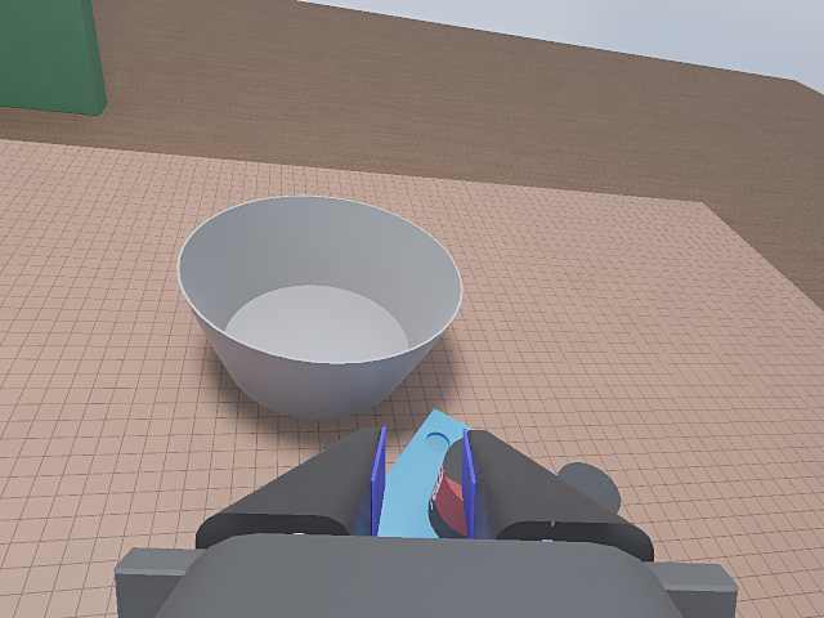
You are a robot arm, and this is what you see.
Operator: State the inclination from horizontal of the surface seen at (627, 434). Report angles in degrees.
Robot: Around 0 degrees
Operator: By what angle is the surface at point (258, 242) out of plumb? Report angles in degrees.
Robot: Around 18 degrees
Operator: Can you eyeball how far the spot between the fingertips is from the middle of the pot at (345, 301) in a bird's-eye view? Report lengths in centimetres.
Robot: Around 22 cm
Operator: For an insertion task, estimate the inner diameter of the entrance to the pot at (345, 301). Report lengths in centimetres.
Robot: Around 17 cm
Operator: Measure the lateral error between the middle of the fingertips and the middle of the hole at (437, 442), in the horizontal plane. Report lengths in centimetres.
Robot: Around 13 cm
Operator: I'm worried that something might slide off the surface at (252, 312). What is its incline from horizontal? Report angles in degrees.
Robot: Around 0 degrees
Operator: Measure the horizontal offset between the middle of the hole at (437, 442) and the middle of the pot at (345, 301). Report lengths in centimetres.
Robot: Around 12 cm
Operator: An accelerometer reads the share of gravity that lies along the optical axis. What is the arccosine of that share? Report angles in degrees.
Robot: Around 52 degrees
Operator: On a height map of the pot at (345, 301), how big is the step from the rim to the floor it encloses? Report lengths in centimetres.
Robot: Around 7 cm
